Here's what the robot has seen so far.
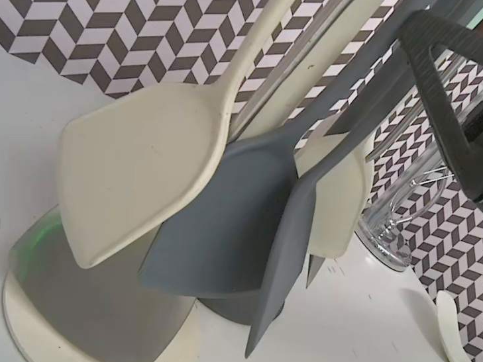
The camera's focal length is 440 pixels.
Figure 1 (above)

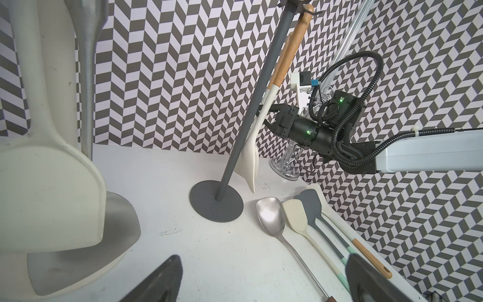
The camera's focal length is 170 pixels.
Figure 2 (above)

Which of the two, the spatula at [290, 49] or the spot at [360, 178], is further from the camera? the spot at [360, 178]
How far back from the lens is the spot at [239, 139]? 367 mm
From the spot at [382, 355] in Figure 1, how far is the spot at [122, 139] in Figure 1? 424 mm
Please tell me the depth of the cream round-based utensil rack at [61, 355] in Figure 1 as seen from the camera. 288 mm
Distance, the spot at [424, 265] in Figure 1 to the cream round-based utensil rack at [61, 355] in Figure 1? 744 mm
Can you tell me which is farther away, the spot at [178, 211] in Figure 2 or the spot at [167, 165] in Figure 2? the spot at [167, 165] in Figure 2
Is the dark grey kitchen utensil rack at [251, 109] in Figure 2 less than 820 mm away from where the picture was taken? yes
